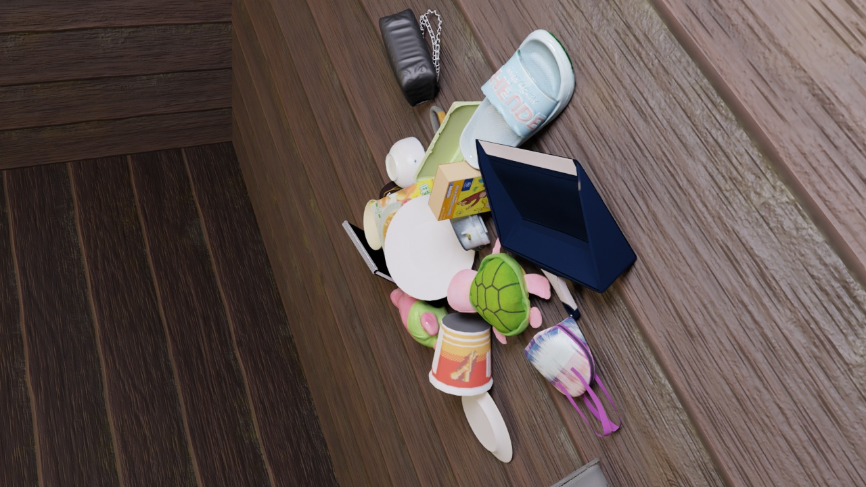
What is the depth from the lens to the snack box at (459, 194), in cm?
101.7
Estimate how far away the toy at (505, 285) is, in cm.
105.3
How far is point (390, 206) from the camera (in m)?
1.265
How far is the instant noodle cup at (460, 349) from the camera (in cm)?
119.5
